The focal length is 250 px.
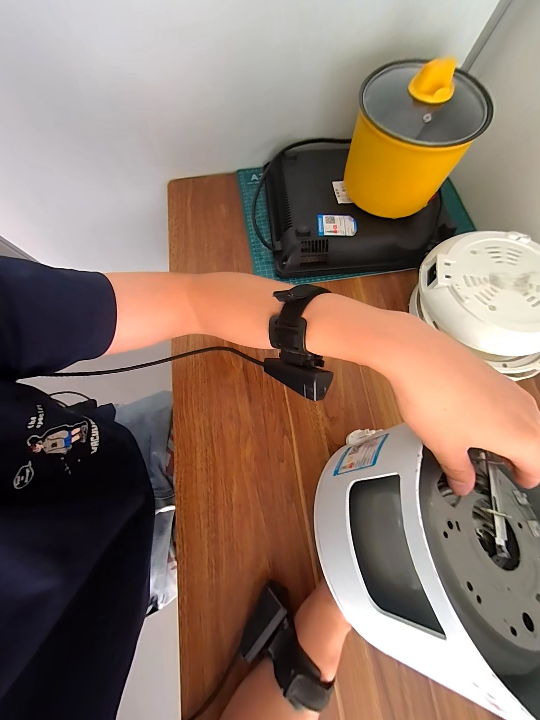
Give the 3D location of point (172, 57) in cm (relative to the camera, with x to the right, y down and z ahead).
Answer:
(-11.6, -35.8, 29.5)

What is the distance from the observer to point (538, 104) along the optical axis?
39.9 centimetres

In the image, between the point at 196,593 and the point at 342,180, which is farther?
the point at 342,180

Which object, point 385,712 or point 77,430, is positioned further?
point 385,712

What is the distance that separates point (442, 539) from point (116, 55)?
0.599 metres

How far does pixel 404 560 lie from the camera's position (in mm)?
200

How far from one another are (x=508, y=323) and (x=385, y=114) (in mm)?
386

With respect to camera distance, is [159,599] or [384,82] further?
[159,599]

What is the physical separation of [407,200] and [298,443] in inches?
16.16

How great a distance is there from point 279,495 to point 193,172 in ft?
2.128

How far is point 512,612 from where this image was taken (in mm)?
179

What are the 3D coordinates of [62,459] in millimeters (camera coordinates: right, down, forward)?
(-191, 91, 229)

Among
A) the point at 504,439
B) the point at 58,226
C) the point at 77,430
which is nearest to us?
the point at 504,439

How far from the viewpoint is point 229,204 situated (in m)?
0.505

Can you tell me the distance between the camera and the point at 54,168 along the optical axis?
52.6cm

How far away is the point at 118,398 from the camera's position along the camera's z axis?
0.530 m

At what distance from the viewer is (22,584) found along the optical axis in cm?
16.0

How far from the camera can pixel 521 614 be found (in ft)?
0.590

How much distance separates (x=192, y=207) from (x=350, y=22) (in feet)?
1.149

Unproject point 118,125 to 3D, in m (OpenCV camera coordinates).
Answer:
(-0.264, -0.407, 0.433)

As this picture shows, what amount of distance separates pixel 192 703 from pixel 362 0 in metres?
0.879

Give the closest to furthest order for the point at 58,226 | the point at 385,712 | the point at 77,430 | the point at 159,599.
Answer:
1. the point at 77,430
2. the point at 385,712
3. the point at 159,599
4. the point at 58,226

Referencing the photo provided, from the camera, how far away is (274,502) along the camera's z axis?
0.345 meters
